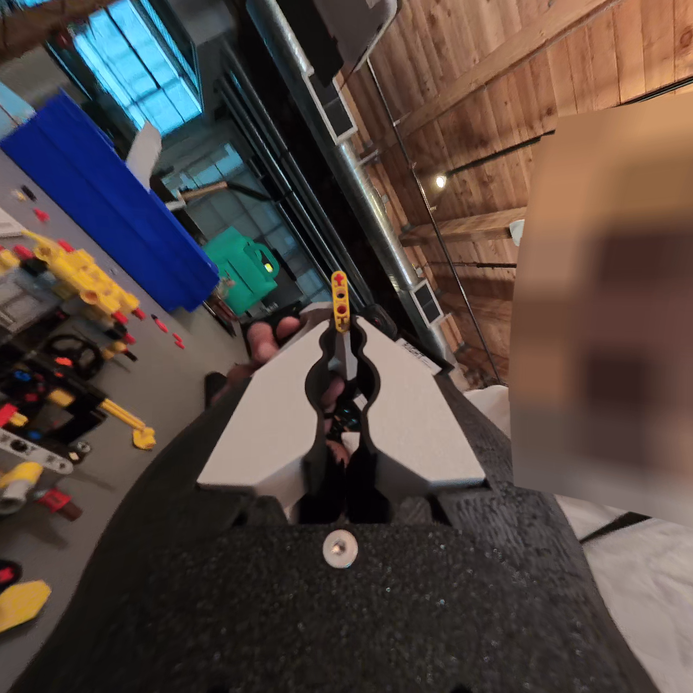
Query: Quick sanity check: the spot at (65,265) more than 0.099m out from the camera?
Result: Yep
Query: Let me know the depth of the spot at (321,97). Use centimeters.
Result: ~308.3cm
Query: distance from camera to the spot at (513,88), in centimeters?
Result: ~235.1cm
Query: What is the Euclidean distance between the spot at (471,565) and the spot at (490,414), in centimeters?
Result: ~45.6cm
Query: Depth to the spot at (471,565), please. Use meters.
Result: ~0.048m
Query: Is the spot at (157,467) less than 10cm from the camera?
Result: Yep
